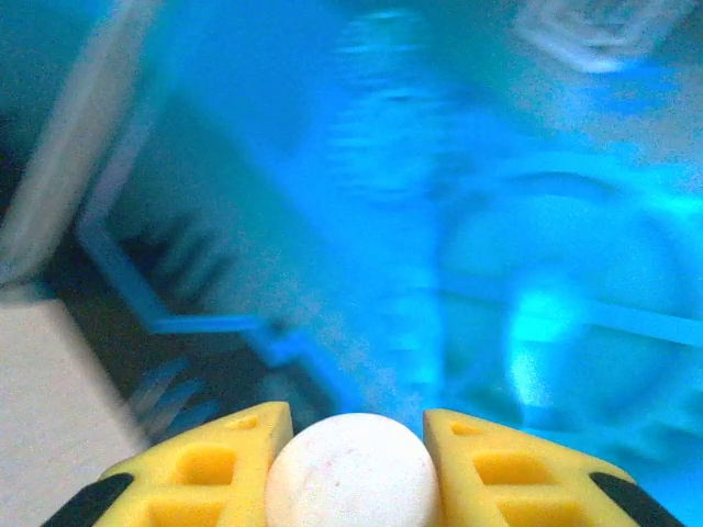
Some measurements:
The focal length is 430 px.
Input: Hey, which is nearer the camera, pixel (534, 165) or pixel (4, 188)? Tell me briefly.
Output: In the comparison between pixel (534, 165) and pixel (4, 188), the closer to the camera is pixel (534, 165).
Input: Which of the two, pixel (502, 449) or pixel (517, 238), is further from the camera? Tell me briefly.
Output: Of pixel (502, 449) and pixel (517, 238), the one farther from the camera is pixel (517, 238).
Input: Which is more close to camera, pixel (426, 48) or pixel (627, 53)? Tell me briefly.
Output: Of pixel (426, 48) and pixel (627, 53), the one in front from the camera's view is pixel (627, 53).
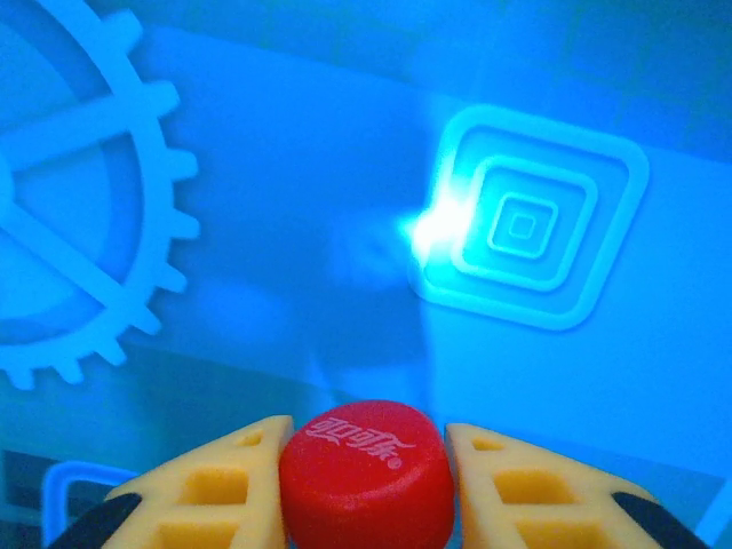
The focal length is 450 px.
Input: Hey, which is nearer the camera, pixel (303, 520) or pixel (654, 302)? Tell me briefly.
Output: In the comparison between pixel (303, 520) and pixel (654, 302), the closer to the camera is pixel (303, 520).
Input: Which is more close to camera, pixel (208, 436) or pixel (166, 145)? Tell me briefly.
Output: Of pixel (208, 436) and pixel (166, 145), the one in front from the camera's view is pixel (166, 145).
